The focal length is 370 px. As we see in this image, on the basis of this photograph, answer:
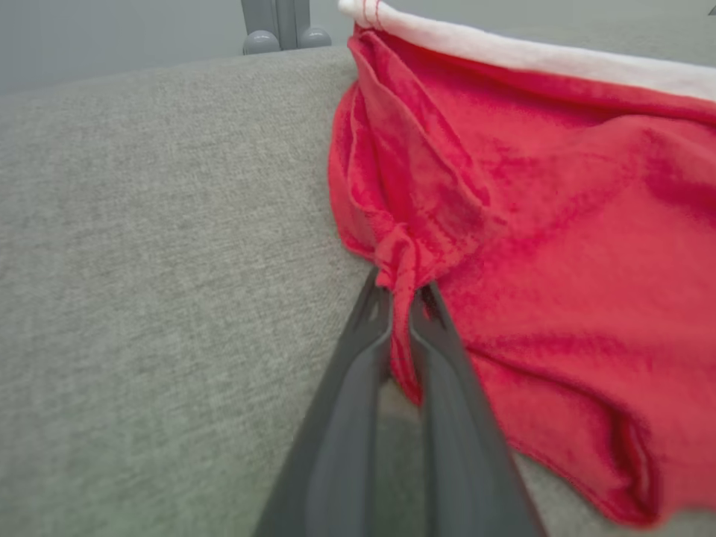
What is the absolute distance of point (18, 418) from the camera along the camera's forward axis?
0.081 m

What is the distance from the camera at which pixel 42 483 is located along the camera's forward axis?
74mm

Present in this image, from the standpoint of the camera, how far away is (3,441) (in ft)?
0.264

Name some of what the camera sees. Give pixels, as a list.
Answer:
- pinched red cloth (400, 261)
- grey post (280, 23)

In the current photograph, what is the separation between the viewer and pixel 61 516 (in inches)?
2.83

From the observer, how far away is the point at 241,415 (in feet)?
0.269

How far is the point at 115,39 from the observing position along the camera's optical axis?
14.05 inches

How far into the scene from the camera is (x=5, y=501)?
74 millimetres

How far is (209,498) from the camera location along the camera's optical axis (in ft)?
0.246

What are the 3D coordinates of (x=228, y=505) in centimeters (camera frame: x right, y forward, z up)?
(-2.6, 7.5, -4.7)

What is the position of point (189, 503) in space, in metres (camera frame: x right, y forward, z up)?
(-0.033, 0.075, -0.047)
